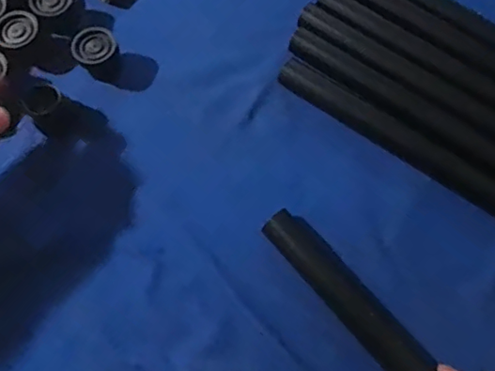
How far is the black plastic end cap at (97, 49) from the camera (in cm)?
45.0
